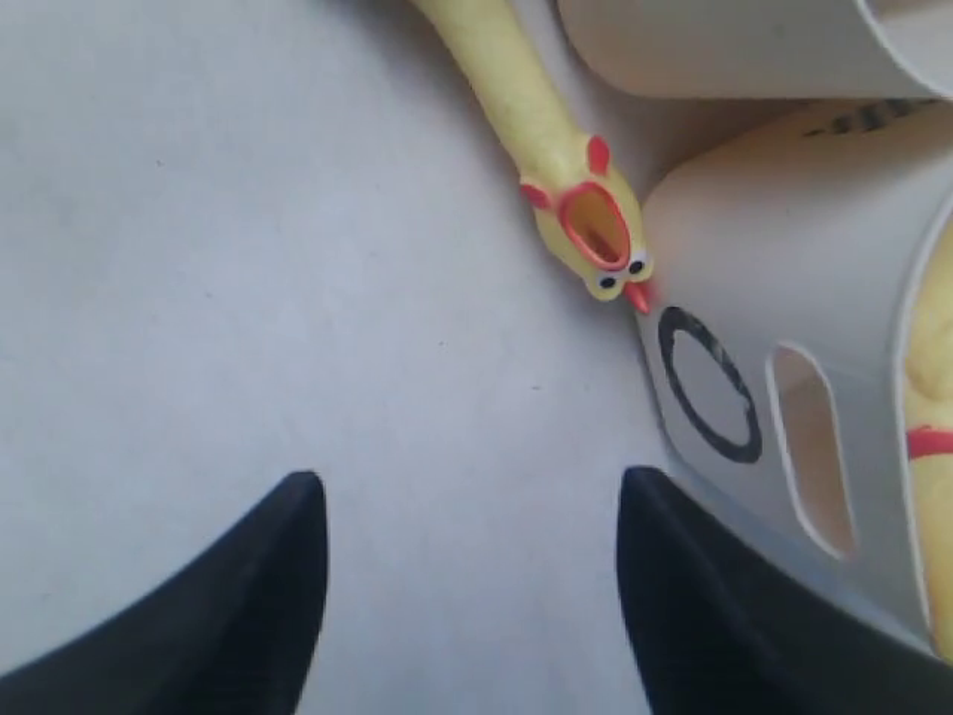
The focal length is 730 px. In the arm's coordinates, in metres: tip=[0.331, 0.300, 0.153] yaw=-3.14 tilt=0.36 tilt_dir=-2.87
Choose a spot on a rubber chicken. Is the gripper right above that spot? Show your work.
Rubber chicken: pixel (584, 204)
Going straight down, the gripper lands at: (310, 297)
Gap right in the picture ≈ 0.090 m
Gap up in the picture ≈ 0.038 m
Picture right, in the arm's axes = (cos(yaw), sin(yaw)) = (cos(-3.14), sin(-3.14)) = (-1.000, -0.002)
Picture up, in the arm's axes = (-sin(yaw), cos(yaw)) = (0.002, -1.000)
Move = gap right · picture right + gap up · picture up = 0.090 · (-1.000, -0.002) + 0.038 · (0.002, -1.000) = (-0.090, -0.038) m
Goal = tip + move = (0.331, 0.300) + (-0.090, -0.038) = (0.241, 0.262) m
Distance to move = √((-0.090)² + (-0.038)²) = 0.098 m
Lined up (within 0.02 m)? 0.098 ≥ 0.02, so no
